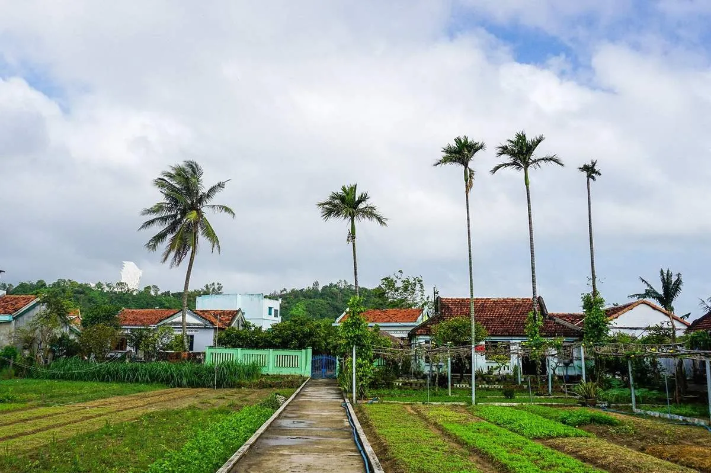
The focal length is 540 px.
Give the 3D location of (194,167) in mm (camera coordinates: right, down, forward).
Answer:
(-11012, -4705, 36719)

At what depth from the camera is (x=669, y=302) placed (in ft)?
120

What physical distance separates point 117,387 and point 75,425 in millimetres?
11702

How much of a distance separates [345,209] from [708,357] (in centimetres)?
2088

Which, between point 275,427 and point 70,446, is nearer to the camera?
point 70,446

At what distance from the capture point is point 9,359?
91.7 ft

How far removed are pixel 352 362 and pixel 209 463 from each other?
492 inches

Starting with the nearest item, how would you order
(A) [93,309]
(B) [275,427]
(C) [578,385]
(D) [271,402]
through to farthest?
1. (B) [275,427]
2. (D) [271,402]
3. (C) [578,385]
4. (A) [93,309]

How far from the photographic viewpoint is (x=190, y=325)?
134 ft

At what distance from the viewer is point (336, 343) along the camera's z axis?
30.8 metres

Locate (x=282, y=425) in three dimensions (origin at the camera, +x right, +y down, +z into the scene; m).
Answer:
(-1.96, 5.08, 14.38)

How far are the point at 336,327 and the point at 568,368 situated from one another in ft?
50.3

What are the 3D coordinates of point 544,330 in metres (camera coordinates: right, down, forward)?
(11.38, 5.63, 32.25)

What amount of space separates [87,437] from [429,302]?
52903 mm

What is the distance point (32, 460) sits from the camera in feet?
31.3

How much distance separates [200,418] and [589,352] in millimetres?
18250

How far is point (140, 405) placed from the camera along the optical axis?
1833 cm

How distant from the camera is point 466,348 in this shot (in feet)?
77.0

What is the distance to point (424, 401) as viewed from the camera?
2116 cm

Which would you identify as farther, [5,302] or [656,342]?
[5,302]

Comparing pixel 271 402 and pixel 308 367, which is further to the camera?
pixel 308 367

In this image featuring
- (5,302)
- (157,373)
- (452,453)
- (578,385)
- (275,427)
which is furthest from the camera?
(5,302)

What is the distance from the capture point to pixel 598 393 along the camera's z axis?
867 inches
